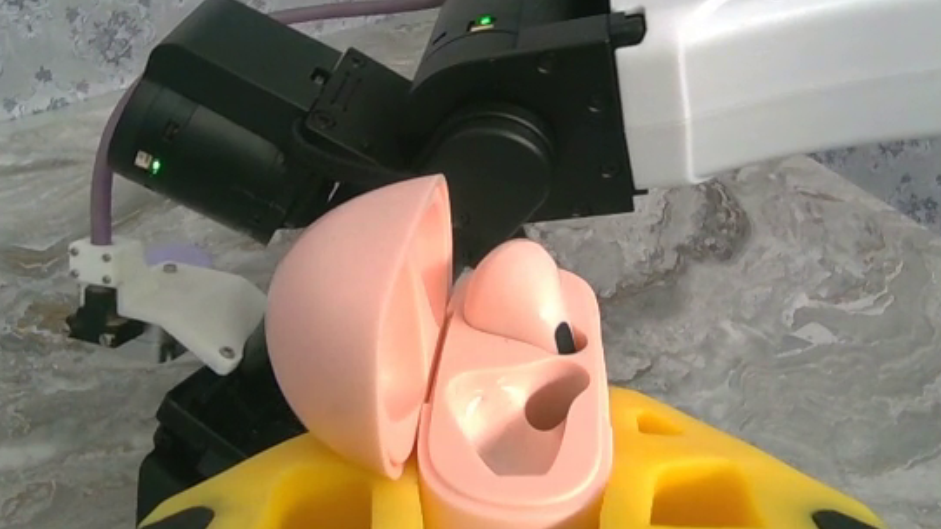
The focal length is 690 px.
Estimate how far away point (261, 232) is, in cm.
23.1
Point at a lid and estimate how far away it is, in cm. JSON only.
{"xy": [357, 301], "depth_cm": 6.4}
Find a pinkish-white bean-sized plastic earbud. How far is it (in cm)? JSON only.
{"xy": [512, 293], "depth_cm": 8.6}
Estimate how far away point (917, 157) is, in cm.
70.0
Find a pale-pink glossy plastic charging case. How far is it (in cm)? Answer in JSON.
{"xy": [383, 368], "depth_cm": 6.2}
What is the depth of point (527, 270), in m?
0.088
